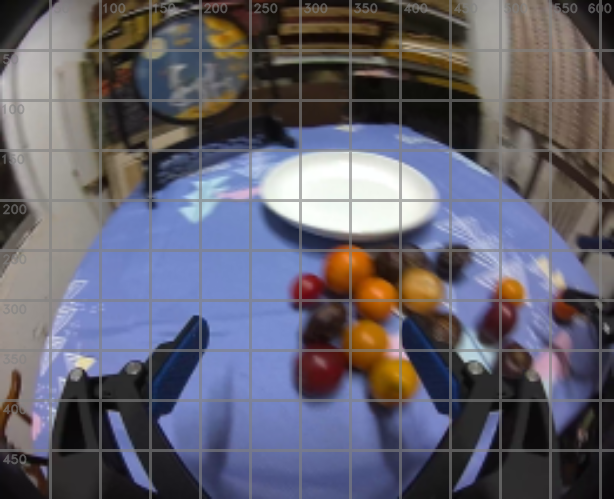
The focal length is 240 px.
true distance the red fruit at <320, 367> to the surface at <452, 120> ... 1663 mm
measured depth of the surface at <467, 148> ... 1256 mm
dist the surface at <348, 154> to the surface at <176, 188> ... 366 mm
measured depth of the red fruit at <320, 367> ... 139 mm
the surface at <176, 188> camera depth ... 450 mm
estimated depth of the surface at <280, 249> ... 278 mm
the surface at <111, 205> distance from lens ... 1155 mm
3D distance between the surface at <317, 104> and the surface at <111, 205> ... 1438 mm
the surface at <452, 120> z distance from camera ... 1134 mm
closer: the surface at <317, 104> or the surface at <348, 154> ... The surface at <348, 154>
